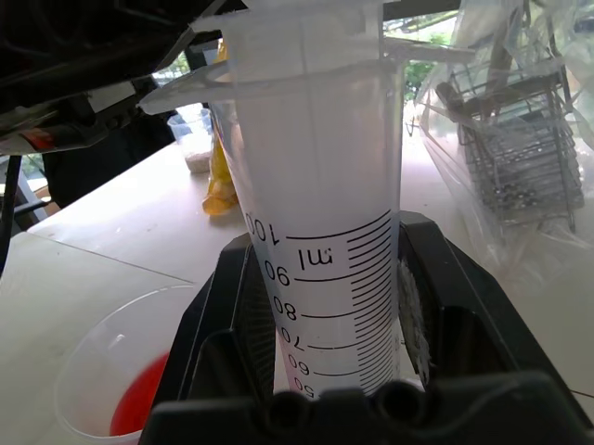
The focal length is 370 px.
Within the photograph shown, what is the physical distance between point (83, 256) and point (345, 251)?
488mm

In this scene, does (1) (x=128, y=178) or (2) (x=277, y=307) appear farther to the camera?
(1) (x=128, y=178)

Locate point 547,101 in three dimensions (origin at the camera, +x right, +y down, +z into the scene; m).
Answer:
(0.192, -0.092, 0.273)

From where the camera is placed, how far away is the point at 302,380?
0.291ft

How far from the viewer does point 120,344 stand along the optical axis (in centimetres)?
22.8

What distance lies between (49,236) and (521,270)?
0.601 meters

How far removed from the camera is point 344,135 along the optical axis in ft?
0.202

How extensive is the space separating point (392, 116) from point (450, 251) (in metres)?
0.027

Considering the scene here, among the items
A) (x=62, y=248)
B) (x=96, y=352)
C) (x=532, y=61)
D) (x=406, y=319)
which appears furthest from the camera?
(x=62, y=248)

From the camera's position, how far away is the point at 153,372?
243 mm

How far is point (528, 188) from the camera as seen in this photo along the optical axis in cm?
30.3

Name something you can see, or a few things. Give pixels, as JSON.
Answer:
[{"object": "wire rack", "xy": [521, 157]}]

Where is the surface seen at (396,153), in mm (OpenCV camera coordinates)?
(20, -13, 69)

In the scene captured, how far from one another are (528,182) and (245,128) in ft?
1.029

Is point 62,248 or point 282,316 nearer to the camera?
point 282,316

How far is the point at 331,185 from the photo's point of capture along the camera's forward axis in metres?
0.064

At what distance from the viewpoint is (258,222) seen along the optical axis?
0.071m

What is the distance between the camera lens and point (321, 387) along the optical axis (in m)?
0.088
